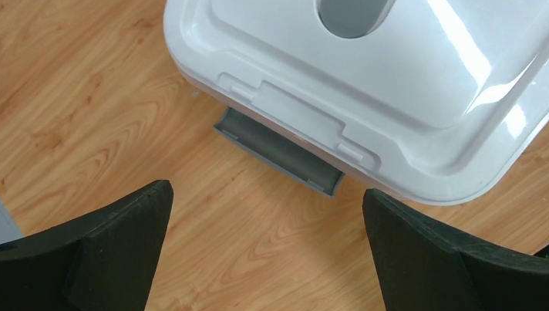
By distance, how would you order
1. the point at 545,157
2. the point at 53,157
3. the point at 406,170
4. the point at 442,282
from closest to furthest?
the point at 442,282 → the point at 406,170 → the point at 545,157 → the point at 53,157

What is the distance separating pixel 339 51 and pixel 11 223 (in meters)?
0.457

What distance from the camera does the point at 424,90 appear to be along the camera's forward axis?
199mm

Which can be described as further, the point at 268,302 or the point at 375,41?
the point at 268,302

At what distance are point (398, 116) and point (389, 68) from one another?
29mm

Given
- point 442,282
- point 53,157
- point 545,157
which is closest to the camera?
point 442,282

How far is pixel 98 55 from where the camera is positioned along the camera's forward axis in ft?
1.301

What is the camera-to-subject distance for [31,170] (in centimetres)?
41.0

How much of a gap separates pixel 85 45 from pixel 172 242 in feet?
0.861

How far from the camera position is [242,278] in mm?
380

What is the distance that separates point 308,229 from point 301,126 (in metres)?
0.190

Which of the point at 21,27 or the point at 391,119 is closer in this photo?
the point at 391,119

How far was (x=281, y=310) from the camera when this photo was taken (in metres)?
0.375

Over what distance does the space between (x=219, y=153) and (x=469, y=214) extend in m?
0.276

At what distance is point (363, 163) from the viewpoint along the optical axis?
205 millimetres

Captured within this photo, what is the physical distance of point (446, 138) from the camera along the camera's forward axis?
7.81 inches

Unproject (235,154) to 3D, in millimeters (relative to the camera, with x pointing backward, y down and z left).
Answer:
(-379, -1, 45)

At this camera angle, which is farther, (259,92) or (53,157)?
(53,157)

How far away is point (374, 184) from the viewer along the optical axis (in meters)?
0.216

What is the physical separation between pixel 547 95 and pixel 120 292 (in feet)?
0.699

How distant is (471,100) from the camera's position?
0.195m

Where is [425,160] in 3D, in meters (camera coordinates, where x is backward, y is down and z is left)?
(-0.201, 0.003, -0.090)

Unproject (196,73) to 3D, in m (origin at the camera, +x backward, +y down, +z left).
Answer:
(-0.221, -0.055, 0.053)
